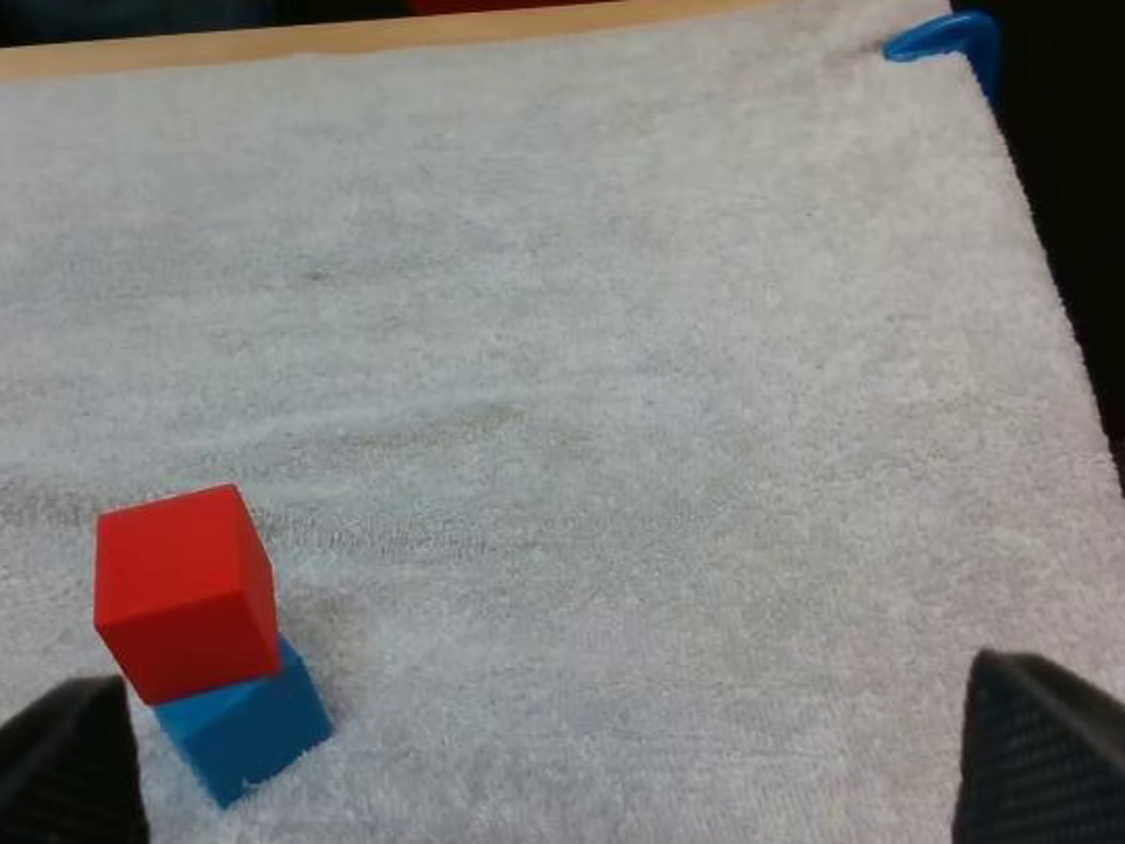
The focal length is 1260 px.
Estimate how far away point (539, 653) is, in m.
0.380
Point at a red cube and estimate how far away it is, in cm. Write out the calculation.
Pixel: (184, 578)
Opposite edges: (159, 502), (206, 690)
Apparent size = √((206 − 159)² + (690 − 502)²) = 194 px
Actual size ≈ 5.2 cm
Distance from the camera = focal length × actual size ÷ apparent size = 1260 × 5.2 ÷ 194 = 33.8 cm
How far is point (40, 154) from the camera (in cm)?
61.9
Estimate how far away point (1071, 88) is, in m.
0.903
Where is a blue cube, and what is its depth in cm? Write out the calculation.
Pixel: (240, 734)
Opposite edges: (187, 758), (314, 688)
Apparent size = √((314 − 187)² + (758 − 688)²) = 145 px
Actual size ≈ 3.9 cm
Distance from the camera = focal length × actual size ÷ apparent size = 1260 × 3.9 ÷ 145 = 33.9 cm
